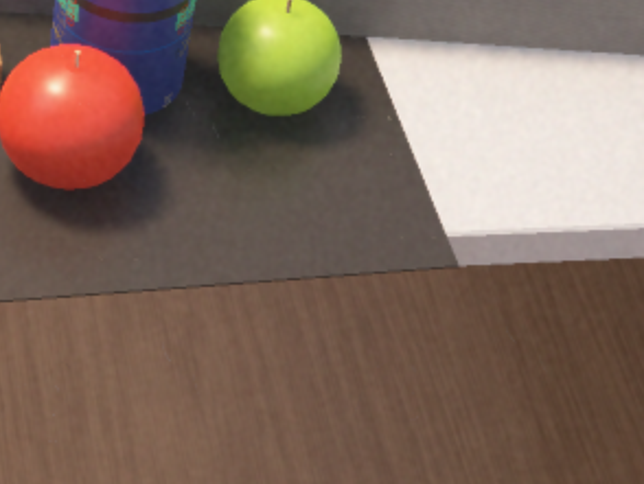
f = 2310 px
What's the range from the camera to pixel column 110, row 20? Answer in a sentence.

The camera sees pixel column 110, row 20 at a depth of 1.25 m.

Pixel column 483, row 463 is how far from pixel column 336, row 5? Answer in a sentence.

As the crow flies, pixel column 336, row 5 to pixel column 483, row 463 is 0.69 m.

Tell me the distance between the camera and pixel column 369, row 40. Answer in a sentence.

The z-distance from the camera to pixel column 369, row 40 is 1.40 m.

How far from the camera would you say pixel column 526, row 47 is? Tell me briefly.

Pixel column 526, row 47 is at a depth of 1.41 m.

